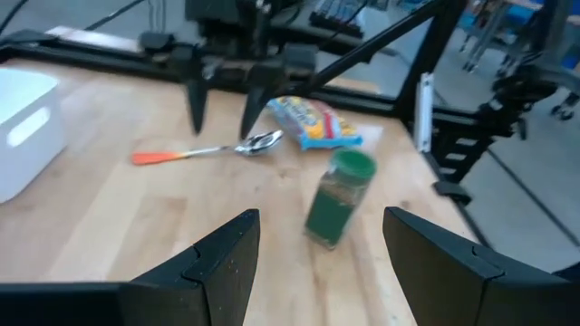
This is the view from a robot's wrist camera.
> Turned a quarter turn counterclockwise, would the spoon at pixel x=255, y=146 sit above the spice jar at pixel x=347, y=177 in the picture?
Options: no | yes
no
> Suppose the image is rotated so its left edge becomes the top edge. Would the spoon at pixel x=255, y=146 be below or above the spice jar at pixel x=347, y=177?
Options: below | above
above
